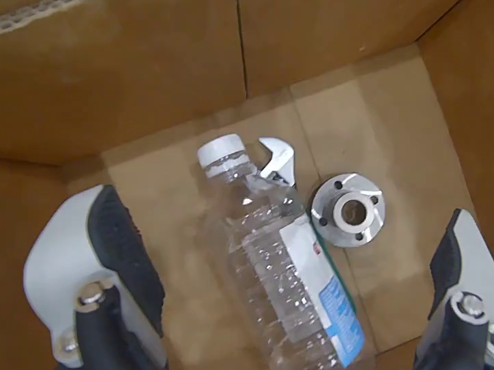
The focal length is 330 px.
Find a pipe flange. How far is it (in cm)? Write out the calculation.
Pixel: (347, 209)
Endpoints: (347, 173), (347, 247)
Size in pixels = 247 - 173 = 74 px
Real size ~ 5.5 cm
Depth = focal length * real size / size in pixels = 330 * 5.5 / 74 = 24.5 cm
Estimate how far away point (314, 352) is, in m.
0.191
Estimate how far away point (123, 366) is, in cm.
6.7
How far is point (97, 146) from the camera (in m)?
0.220
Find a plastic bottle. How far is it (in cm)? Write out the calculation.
Pixel: (296, 304)
Endpoints: (231, 289), (321, 244)
Size in pixels = sqrt((321 - 231)**2 + (289 - 244)**2) = 101 px
Real size ~ 6.1 cm
Depth = focal length * real size / size in pixels = 330 * 6.1 / 101 = 19.9 cm
